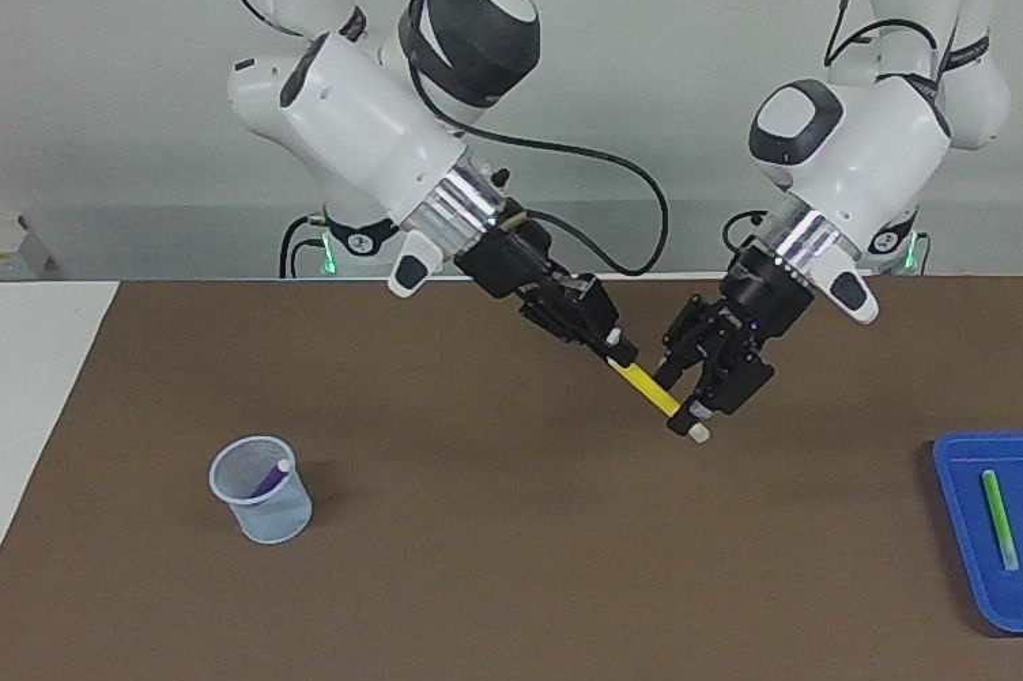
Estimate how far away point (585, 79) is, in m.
1.652
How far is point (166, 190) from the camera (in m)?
1.825
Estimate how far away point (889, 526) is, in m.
1.011
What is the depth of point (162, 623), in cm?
92.3
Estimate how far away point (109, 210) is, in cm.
185.3
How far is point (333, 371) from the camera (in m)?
1.136
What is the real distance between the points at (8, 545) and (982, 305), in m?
1.304
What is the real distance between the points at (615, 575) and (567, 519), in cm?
9.5
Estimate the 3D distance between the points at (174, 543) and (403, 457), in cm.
27.7
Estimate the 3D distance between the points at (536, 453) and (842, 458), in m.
0.392
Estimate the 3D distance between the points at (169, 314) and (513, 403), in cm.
52.2
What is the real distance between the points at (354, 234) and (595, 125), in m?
0.683
